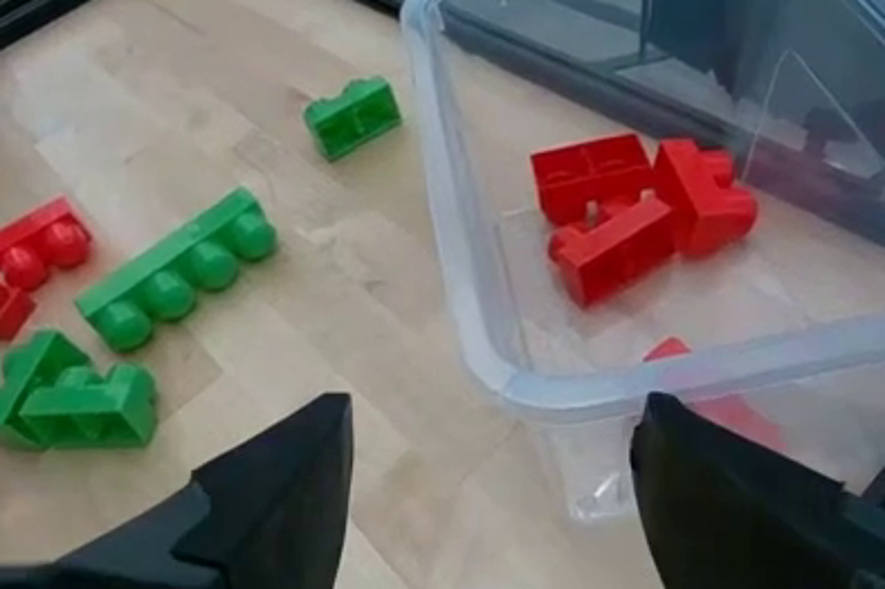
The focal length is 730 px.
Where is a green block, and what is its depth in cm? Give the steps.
Pixel: (353, 118)
Edges: (315, 136), (392, 94)
Span in the image = sqrt((392 - 315)**2 + (136 - 94)**2) = 88 px
Physical span ~ 6.2 cm
Depth = focal length * physical span / span in the image = 730 * 6.2 / 88 = 51.4 cm
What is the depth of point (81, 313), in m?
0.432
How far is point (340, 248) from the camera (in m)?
0.464
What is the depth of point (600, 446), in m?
0.278
